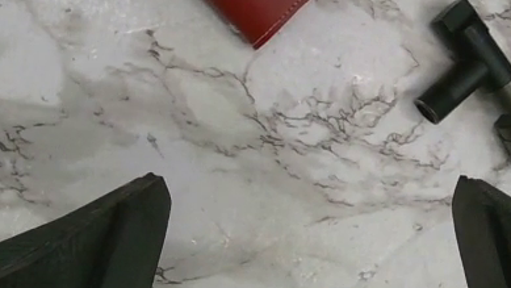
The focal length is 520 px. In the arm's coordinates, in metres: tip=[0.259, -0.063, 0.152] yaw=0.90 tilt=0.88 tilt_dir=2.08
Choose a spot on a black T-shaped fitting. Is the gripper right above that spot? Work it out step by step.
Black T-shaped fitting: pixel (481, 66)
Where the gripper would land: (210, 140)
Error right in the picture ≈ 0.158 m
Error up in the picture ≈ 0.041 m
Picture right, in the arm's axes = (cos(yaw), sin(yaw)) = (cos(0.90), sin(0.90)) = (0.622, 0.783)
Picture up, in the arm's axes = (-sin(yaw), cos(yaw)) = (-0.783, 0.622)
Move = error right · picture right + error up · picture up = 0.158 · (0.622, 0.783) + 0.041 · (-0.783, 0.622) = (0.066, 0.149) m
Target = tip + move = (0.259, -0.063) + (0.066, 0.149) = (0.325, 0.086) m
Length of the move = √(0.066² + 0.149²) = 0.163 m
Lined up (within 0.02 m)? 0.163 ≥ 0.02, so no
